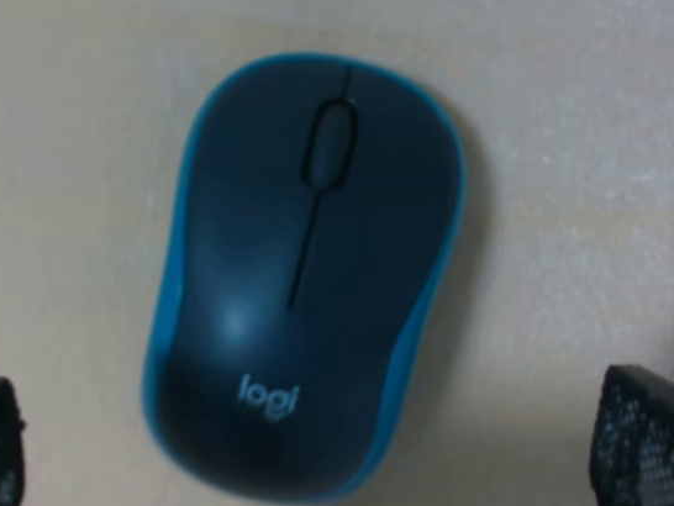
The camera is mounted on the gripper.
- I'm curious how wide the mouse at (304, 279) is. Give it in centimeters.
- approximately 5.7 centimeters
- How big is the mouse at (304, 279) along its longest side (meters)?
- approximately 0.095 meters
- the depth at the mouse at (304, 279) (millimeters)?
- approximately 148 millimeters
